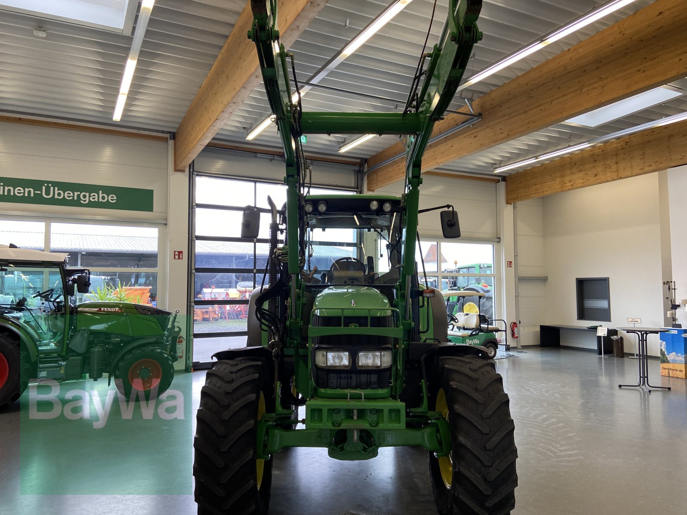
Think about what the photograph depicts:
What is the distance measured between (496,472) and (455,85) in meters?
2.32

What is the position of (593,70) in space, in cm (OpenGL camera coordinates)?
(369, 275, -724)

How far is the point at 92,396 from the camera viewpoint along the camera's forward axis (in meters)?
7.53

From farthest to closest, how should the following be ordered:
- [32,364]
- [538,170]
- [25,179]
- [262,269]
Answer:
[538,170], [262,269], [25,179], [32,364]

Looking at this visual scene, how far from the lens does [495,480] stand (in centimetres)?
283

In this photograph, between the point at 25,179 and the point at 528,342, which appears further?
the point at 528,342

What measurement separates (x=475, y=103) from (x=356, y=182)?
4.18 metres

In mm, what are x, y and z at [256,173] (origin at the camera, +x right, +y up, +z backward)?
(-2036, 1971, -11509)

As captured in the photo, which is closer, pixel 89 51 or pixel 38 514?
pixel 38 514

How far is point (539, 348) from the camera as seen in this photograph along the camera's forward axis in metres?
15.0

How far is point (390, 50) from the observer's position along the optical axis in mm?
7365

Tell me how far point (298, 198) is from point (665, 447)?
461 centimetres

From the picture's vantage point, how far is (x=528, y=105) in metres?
8.37

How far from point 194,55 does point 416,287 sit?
5449 mm

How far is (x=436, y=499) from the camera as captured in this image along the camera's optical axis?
3630 mm

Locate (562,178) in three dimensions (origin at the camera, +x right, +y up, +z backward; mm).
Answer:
(5790, 2091, -13009)

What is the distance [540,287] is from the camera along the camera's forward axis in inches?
625

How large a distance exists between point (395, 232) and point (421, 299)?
657mm

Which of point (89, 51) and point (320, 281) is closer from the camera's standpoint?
point (320, 281)

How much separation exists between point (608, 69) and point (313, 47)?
4257mm

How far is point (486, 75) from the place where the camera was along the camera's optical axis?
764 cm

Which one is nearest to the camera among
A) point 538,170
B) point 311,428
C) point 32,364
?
point 311,428

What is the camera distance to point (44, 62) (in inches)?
296
